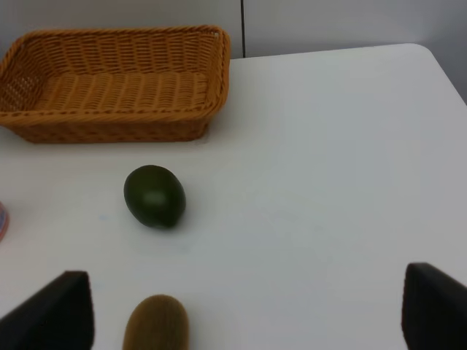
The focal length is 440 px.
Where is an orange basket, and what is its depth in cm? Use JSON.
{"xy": [110, 130], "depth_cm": 53.2}
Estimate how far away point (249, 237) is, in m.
0.453
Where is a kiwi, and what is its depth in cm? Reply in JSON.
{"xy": [157, 322], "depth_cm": 35.0}
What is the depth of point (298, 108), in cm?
59.6
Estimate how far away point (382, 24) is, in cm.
68.7
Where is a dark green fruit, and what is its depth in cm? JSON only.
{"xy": [154, 195], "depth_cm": 42.9}
